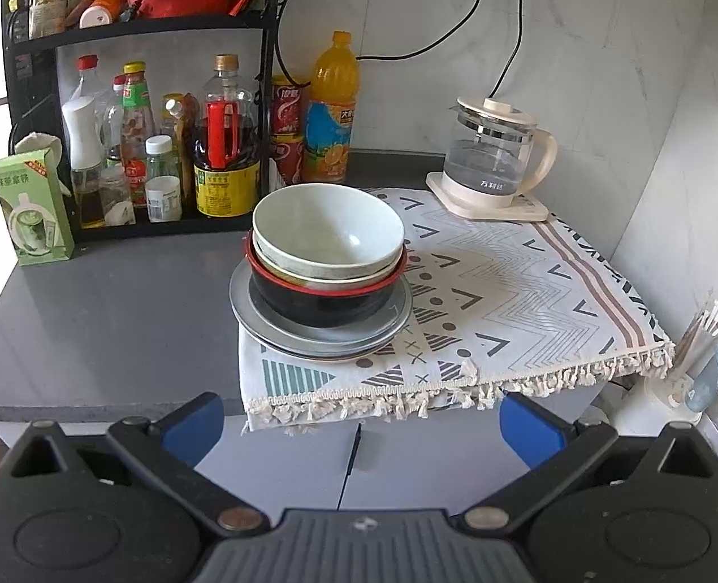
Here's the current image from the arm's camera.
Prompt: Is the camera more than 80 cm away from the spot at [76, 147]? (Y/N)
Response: N

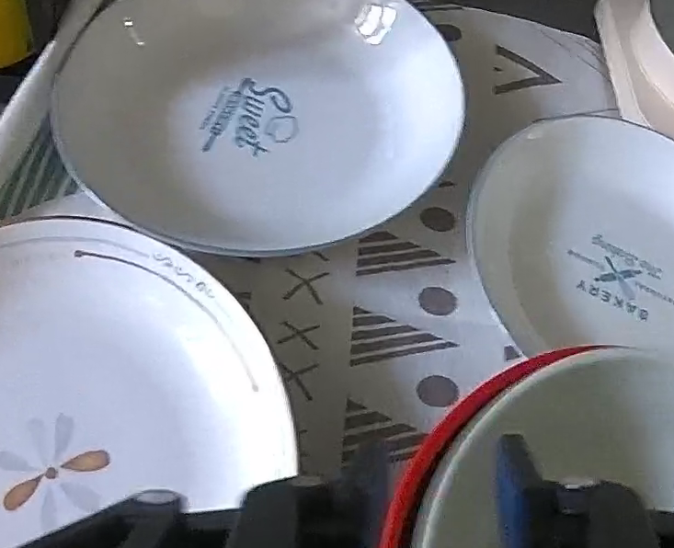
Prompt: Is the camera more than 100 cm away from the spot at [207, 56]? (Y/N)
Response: N

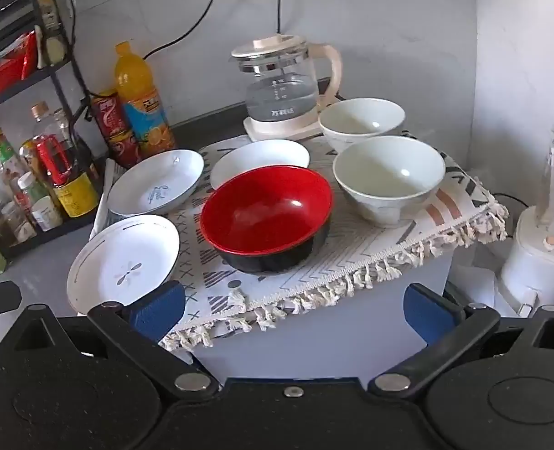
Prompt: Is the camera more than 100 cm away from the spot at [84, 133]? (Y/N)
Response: N

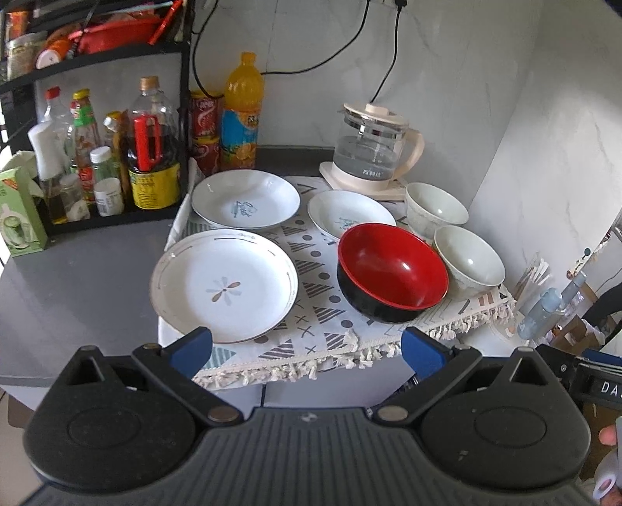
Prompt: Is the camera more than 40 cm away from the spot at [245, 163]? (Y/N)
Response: Y

